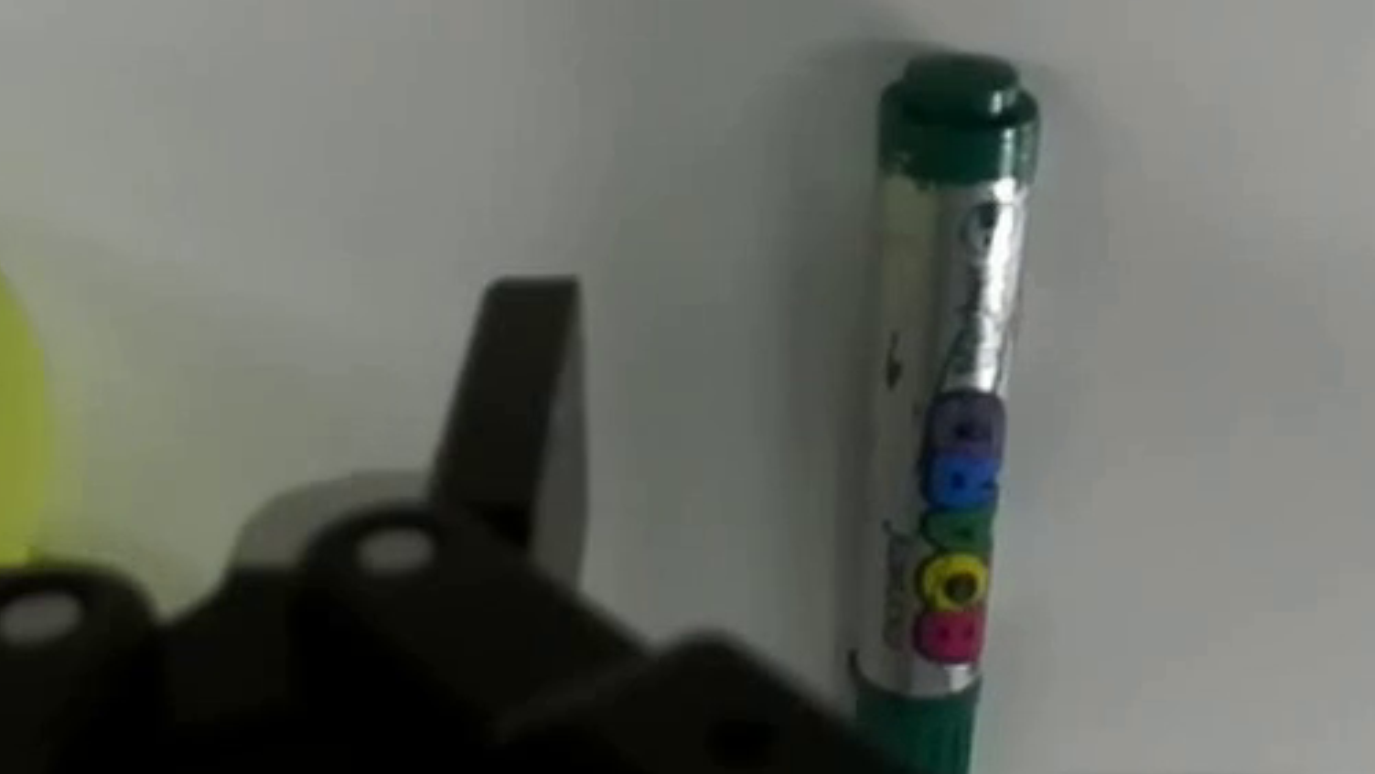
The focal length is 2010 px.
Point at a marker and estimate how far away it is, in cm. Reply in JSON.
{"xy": [959, 111], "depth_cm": 24.6}
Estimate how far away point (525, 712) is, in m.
0.095
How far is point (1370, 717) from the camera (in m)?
0.298
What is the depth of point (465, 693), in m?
0.101
